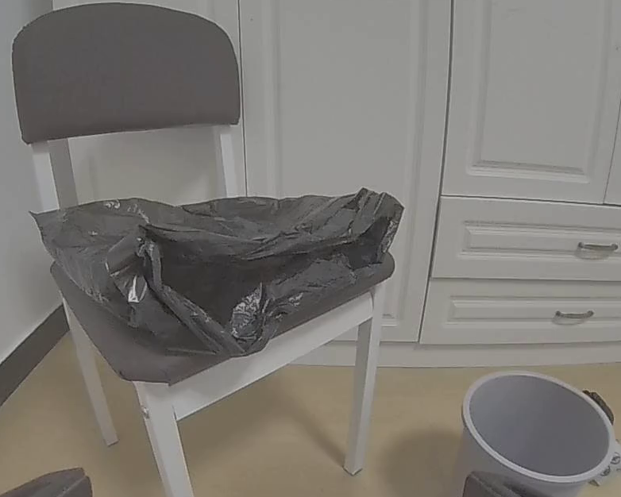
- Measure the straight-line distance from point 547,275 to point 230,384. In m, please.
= 0.803
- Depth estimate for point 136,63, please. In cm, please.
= 58.7
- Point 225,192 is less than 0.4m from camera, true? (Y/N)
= N
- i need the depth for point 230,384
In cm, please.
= 40.6
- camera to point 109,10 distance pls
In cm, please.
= 54.4
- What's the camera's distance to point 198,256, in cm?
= 33.2
